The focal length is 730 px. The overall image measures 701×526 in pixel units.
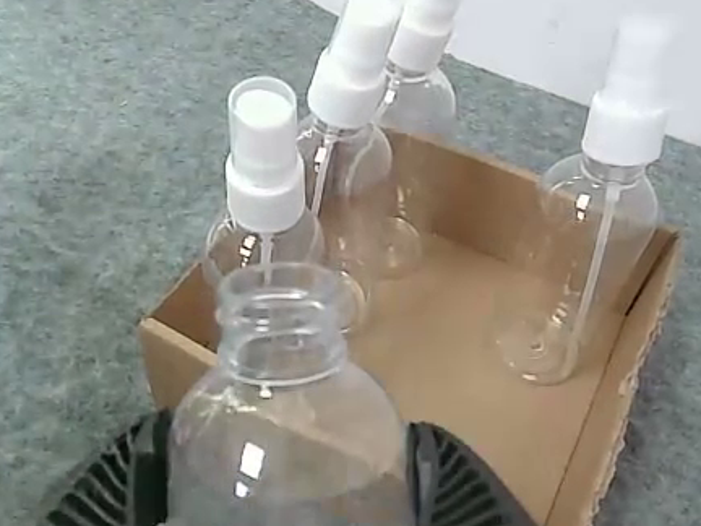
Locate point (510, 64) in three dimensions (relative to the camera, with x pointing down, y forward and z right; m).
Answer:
(-0.143, 0.543, 0.115)

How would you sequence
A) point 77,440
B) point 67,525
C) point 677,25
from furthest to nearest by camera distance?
point 677,25 > point 77,440 > point 67,525

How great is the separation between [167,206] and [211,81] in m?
0.12

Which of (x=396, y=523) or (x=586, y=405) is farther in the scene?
(x=586, y=405)

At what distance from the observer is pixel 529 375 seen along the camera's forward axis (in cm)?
37.3

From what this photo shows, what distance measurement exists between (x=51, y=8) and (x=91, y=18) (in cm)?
3.2

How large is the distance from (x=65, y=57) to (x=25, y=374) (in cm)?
25.5

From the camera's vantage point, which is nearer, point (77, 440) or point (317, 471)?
point (317, 471)

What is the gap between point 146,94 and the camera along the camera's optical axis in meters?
0.48

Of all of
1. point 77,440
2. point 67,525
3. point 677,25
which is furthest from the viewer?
point 677,25

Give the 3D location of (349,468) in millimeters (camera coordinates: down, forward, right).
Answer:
(34, 121, 0)

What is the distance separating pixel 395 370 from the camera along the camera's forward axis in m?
0.38

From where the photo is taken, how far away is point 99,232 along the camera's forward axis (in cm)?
40.4

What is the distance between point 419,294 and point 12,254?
221mm

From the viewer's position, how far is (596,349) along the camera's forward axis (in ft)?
1.27

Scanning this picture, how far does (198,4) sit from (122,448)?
50.1cm

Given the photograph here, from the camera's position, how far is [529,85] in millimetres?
546

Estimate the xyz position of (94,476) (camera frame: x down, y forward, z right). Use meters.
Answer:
(0.032, 0.108, -0.039)

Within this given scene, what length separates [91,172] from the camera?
17.07 inches

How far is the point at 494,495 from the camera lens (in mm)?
106

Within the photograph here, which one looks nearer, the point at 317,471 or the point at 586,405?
the point at 317,471

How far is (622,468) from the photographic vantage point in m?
0.34

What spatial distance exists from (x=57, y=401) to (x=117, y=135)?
0.19 m
